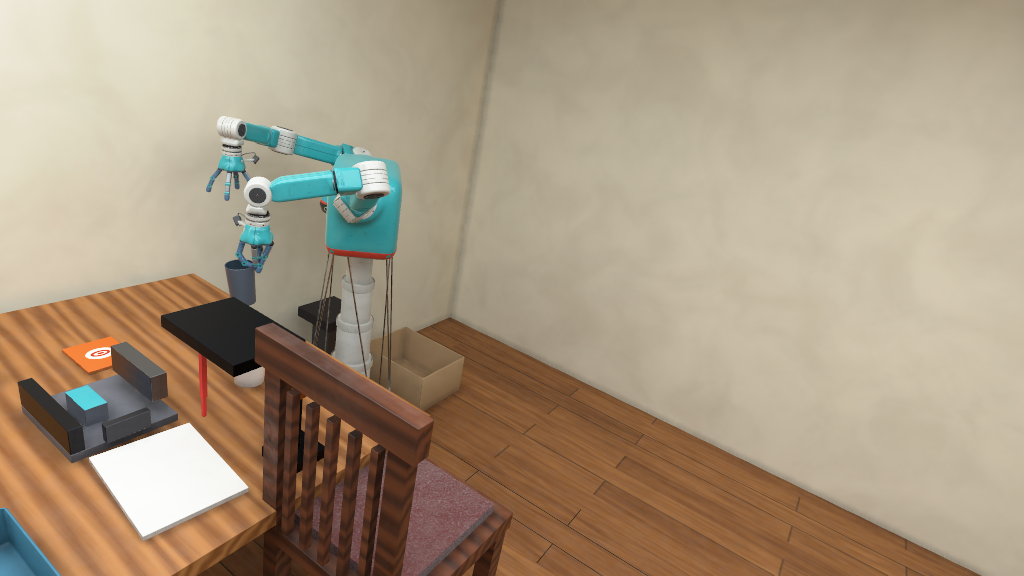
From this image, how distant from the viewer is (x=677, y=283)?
3.126 meters

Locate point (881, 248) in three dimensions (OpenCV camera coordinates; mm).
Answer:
(1656, -177, 2574)

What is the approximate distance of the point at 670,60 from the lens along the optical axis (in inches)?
113.44

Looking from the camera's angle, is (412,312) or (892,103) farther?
(412,312)

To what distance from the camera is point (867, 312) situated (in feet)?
8.734

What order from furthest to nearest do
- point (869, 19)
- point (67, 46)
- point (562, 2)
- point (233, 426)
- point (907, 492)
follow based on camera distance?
point (562, 2), point (907, 492), point (869, 19), point (67, 46), point (233, 426)

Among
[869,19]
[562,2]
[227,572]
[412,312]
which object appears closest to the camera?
[227,572]

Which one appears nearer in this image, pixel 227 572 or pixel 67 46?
pixel 67 46

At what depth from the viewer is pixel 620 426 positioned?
10.600 feet

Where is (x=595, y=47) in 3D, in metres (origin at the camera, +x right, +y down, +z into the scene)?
(0.447, -1.287, 3.075)

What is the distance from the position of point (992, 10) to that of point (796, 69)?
685mm

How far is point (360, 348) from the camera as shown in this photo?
234.0cm

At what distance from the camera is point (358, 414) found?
1.030 metres

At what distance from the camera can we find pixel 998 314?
7.878 ft

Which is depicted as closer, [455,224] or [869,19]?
[869,19]

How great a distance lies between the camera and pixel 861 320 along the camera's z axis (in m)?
2.683

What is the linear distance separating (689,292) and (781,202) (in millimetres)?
649

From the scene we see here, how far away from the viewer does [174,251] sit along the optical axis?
2.241 meters

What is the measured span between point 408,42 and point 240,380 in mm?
1927

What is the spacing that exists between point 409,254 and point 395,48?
3.844 feet

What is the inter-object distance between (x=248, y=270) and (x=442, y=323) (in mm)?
2463

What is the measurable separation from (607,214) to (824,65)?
1242 mm

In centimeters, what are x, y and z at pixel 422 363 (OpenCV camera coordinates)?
(-52.5, 44.3, 336.8)
